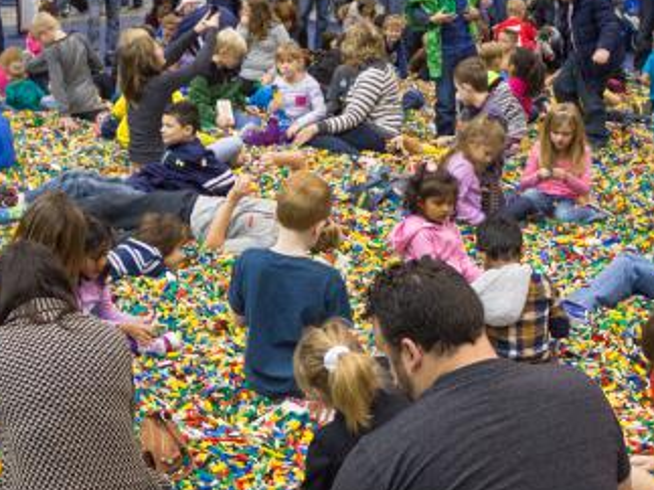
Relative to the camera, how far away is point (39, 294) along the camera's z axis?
4845 millimetres

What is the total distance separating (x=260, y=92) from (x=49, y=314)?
848 cm

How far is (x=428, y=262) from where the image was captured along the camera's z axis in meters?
3.68

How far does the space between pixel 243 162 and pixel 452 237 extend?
3.98 m

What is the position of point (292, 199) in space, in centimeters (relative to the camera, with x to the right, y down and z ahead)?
(-15, -19, 605)

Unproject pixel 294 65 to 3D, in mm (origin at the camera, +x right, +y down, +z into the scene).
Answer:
(-266, -1463, 11764)

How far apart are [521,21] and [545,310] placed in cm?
804

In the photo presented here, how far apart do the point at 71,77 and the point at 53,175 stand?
7.41 ft

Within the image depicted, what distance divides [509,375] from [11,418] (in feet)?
6.28

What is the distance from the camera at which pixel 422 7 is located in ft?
44.5

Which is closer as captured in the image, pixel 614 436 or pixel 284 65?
pixel 614 436

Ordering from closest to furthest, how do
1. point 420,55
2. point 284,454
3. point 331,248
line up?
point 284,454 → point 331,248 → point 420,55

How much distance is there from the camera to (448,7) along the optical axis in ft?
43.1

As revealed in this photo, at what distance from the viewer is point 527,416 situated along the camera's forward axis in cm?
320

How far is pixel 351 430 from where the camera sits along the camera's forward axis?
14.7ft

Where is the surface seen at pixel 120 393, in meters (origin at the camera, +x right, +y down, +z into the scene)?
(-0.68, 0.49, 4.70)

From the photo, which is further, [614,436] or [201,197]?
[201,197]

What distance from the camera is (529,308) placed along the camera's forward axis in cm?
615

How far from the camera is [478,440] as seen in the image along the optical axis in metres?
3.14

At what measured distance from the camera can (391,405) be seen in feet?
14.8

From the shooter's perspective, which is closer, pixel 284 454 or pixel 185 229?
pixel 284 454

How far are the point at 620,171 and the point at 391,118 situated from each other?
6.07ft

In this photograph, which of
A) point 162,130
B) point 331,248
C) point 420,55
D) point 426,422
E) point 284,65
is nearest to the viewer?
point 426,422
